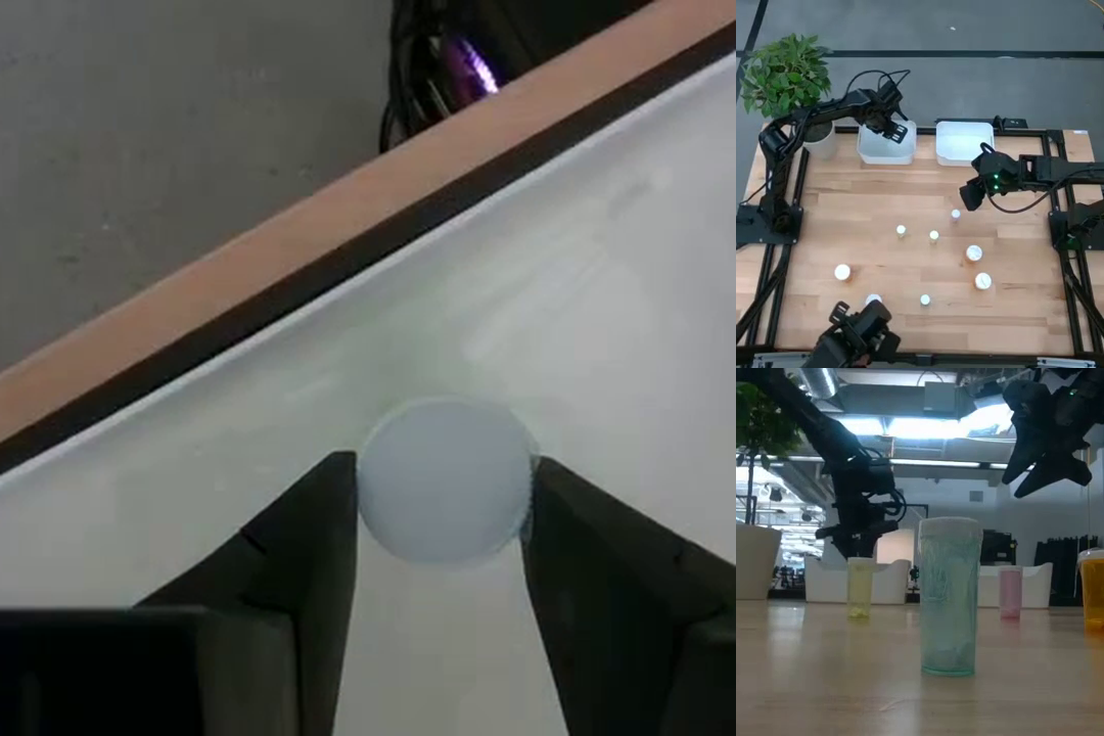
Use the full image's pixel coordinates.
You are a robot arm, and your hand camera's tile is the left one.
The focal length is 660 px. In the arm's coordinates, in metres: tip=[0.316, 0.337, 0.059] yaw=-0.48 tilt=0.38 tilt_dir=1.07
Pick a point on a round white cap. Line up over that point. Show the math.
Round white cap: at (438, 477)
Where the gripper would land: (445, 490)
Error right in the image ≈ -0.002 m
Error up in the image ≈ 0.004 m
Image right, in the arm's axes = (cos(yaw), sin(yaw)) = (cos(-0.48), sin(-0.48)) = (0.887, -0.462)
Image up, in the arm's axes = (-sin(yaw), cos(yaw)) = (0.462, 0.887)
Move = error right × image right + error up × image up = -0.002 × (0.887, -0.462) + 0.004 × (0.462, 0.887) = (0.000, 0.004) m
New position = tip + move = (0.316, 0.337) + (0.000, 0.004) = (0.316, 0.341) m
Length of the move = √(0.000² + 0.004²) = 0.004 m
Lined up already (within 0.02 m)? 0.004 < 0.02, so yes
